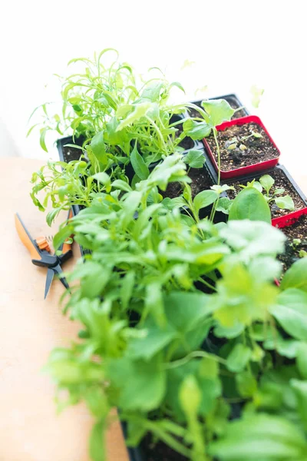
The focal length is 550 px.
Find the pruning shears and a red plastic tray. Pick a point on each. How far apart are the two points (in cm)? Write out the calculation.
Pruning shears: pixel (44, 253), depth ≈ 80.3 cm
Red plastic tray: pixel (242, 168), depth ≈ 76.6 cm
Gap across the image ≈ 30.7 cm
Depth gap = 80.3 - 76.6 = 3.7 cm
Straight-line distance = √(gap across the image² + depth gap²) = √(30.7² + 3.7²) = 30.9 cm
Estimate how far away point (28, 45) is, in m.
0.887
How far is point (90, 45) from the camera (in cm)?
87.7
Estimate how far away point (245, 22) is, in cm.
83.7
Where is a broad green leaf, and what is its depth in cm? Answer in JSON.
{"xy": [252, 238], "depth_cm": 52.8}
